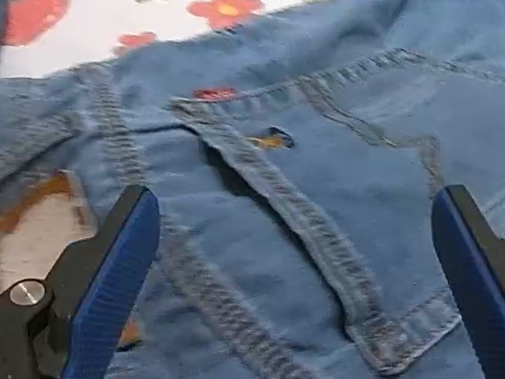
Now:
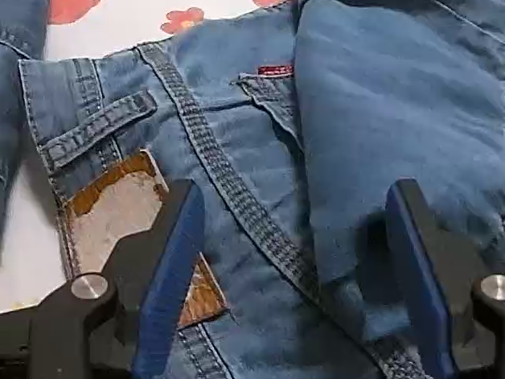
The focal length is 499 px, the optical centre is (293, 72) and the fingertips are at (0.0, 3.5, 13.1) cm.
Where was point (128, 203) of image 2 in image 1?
[49, 224]
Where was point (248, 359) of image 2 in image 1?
out of view
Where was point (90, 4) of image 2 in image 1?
[45, 26]
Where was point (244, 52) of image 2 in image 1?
[185, 75]
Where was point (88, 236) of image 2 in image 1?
[12, 255]
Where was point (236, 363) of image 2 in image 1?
out of view
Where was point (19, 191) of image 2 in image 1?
out of view
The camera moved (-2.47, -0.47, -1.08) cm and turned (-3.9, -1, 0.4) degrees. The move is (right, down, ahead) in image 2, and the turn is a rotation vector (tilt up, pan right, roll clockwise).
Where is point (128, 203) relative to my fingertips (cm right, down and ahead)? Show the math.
Match in image 1: (49, 224)
Lens distortion: too large to triangulate
Depth ≈ 18.3 cm
Right of the camera ≈ -6.5 cm
Down from the camera ≈ 5.2 cm
Offset = (right, down, depth) - fingertips = (-6.5, 5.2, 18.3) - (0.0, 3.5, 13.1) = (-6.5, 1.7, 5.2) cm
Is that point where the fingertips would close? no
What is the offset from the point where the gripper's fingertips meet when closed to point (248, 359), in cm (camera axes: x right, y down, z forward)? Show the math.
Match in image 1: out of view, so can't triangulate
Depth ≈ 14.4 cm
Right of the camera ≈ -1.5 cm
Down from the camera ≈ 9.4 cm
Offset = (right, down, depth) - fingertips = (-1.5, 9.4, 14.4) - (0.0, 3.5, 13.1) = (-1.5, 5.9, 1.3) cm
Is that point where the fingertips would close? no
